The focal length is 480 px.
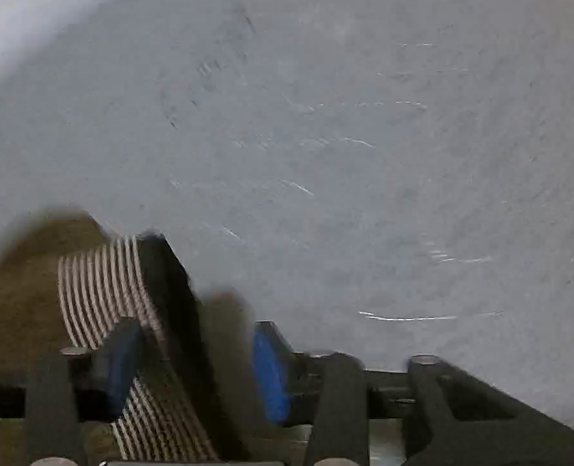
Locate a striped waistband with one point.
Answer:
(124, 302)

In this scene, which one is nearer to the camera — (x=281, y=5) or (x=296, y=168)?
(x=296, y=168)

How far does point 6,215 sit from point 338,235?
0.856ft

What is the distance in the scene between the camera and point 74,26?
0.48 metres

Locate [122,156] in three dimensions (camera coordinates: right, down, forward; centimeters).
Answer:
(-12.3, -5.8, 34.6)

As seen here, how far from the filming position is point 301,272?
0.883 feet

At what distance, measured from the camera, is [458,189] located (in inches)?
10.97

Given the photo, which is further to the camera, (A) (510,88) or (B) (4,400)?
(A) (510,88)

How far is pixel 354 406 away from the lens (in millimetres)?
81

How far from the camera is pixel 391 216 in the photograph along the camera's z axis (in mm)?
277

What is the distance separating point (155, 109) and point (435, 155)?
219 mm

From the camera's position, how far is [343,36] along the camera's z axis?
374 mm

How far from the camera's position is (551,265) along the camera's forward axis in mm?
242

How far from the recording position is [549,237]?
25.0 centimetres

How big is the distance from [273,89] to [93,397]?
0.991 feet

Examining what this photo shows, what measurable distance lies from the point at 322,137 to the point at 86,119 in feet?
0.68

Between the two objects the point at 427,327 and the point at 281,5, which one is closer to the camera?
the point at 427,327

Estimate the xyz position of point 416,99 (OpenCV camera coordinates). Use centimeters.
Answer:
(9.4, -9.1, 32.2)
